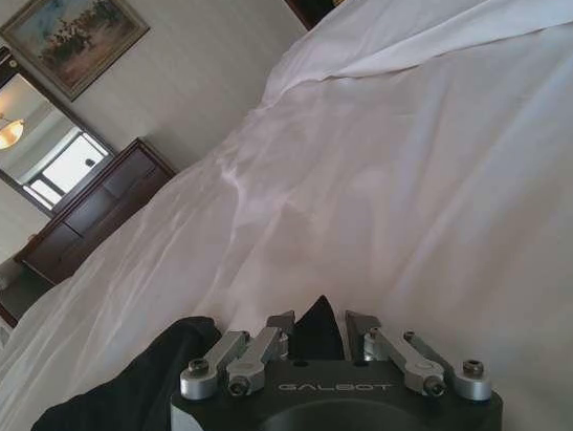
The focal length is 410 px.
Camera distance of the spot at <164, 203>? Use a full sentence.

The spot at <164, 203> has a depth from the camera of 1070 mm.

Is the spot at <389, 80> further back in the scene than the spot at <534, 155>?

yes

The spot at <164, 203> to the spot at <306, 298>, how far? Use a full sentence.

Between the spot at <164, 203> and the spot at <306, 298>, the distance is 902 mm.

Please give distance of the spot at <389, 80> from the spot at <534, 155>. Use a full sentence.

The straight-line distance between the spot at <389, 80> and the spot at <534, 155> is 301 mm.

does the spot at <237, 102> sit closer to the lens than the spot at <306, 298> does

no

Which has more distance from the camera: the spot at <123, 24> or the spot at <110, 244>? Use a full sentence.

Comparing how far the spot at <110, 244> and the spot at <123, 24> are from the camera, the farther is the spot at <123, 24>.

